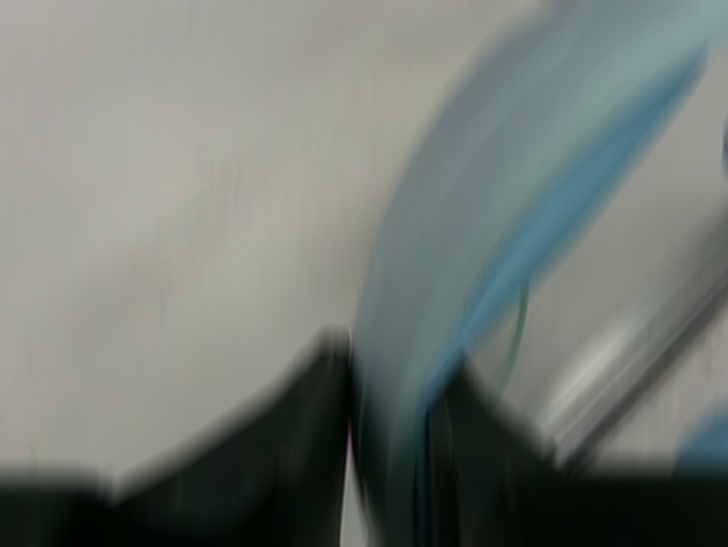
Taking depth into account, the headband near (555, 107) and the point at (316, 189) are 0.270 m apart.
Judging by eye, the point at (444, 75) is 0.387 m from the camera.
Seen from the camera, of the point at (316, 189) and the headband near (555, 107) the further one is the point at (316, 189).
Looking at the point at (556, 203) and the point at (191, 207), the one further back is the point at (191, 207).
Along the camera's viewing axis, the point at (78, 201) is 0.343 m out.
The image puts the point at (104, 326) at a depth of 0.337 m.
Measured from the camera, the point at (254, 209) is 0.358 m away.
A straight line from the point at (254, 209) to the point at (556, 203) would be 0.259 m long.
